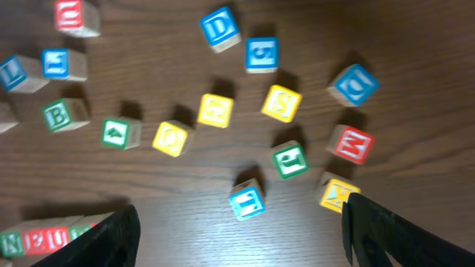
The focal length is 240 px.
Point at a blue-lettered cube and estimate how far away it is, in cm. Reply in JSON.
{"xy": [63, 61], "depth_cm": 25.9}
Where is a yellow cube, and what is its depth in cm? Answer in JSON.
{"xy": [283, 100], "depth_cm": 24.0}
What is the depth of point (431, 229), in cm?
26.5
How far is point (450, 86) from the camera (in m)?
0.250
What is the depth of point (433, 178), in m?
0.260
